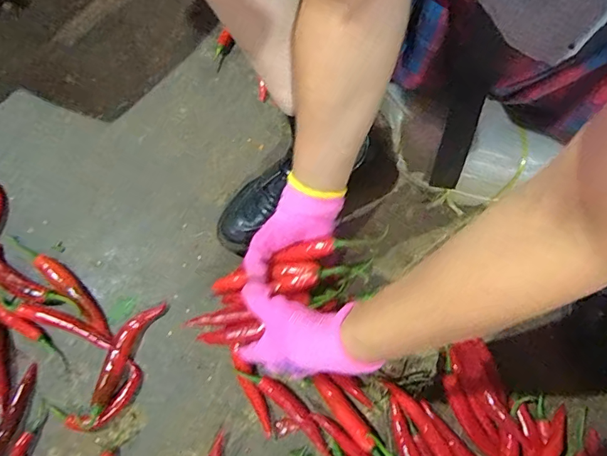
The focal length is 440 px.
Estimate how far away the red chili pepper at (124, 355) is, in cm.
53.9
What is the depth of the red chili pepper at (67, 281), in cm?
57.0
